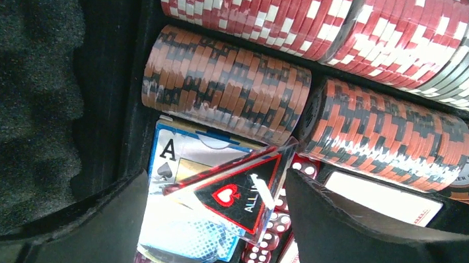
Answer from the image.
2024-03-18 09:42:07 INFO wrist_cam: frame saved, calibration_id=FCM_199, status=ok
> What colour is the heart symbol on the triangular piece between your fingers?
The heart is red.
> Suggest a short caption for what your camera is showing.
A gripper reaching for a triangular 'ALL IN' style marker in a poker set.
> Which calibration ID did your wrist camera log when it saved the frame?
The logged calibration ID is FCM_199.
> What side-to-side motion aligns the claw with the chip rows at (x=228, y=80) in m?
right 0.005 metres
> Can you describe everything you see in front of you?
I'm looking into a black case holding rows of poker chips, some red and white and others black and reddish-brown. Below them are packs of playing cards, some red dice and a black triangular piece with a red border that reads 'ALL'. Two dark gripper fingers reach in from the bottom edge, and grey foam padding runs down the left side.
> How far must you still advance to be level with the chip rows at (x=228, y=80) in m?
0.012 metres
